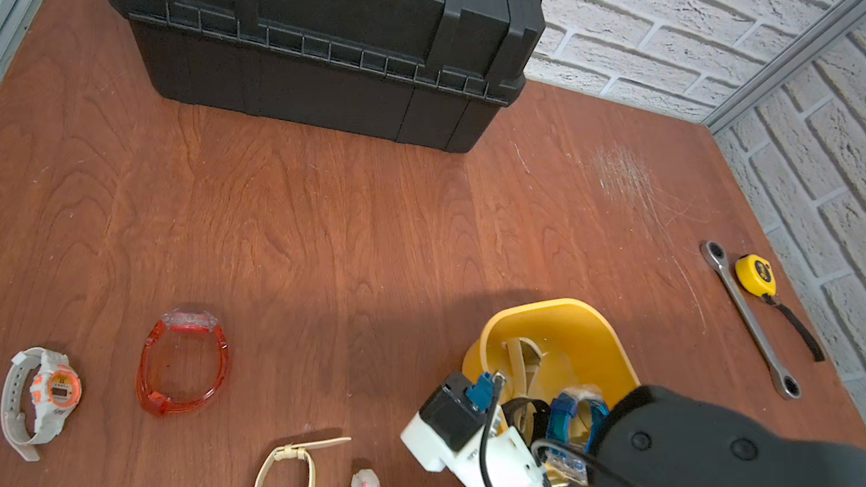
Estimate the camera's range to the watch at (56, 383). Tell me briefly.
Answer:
Estimated at 26.5 cm.
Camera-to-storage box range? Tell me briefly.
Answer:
I'd estimate 36.7 cm.
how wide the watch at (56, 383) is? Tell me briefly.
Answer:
Something like 4.9 cm.
